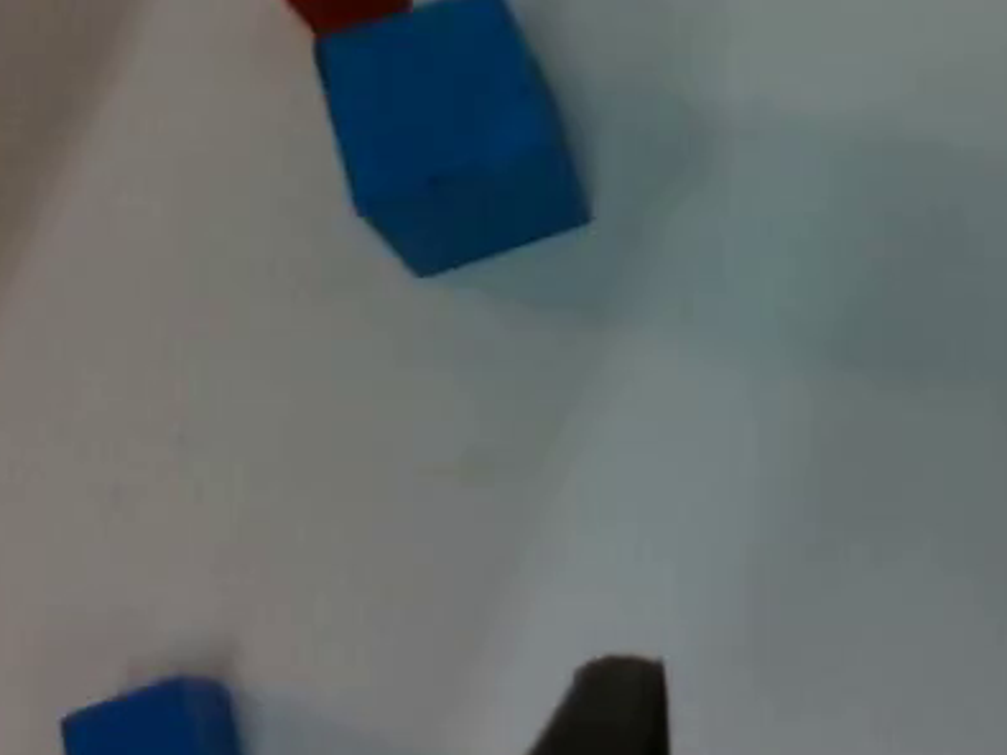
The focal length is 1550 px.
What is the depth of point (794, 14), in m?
0.420
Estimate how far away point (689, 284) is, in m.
0.398
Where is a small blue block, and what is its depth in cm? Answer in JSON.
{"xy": [460, 164], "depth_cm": 36.0}
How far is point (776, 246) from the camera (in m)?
0.398
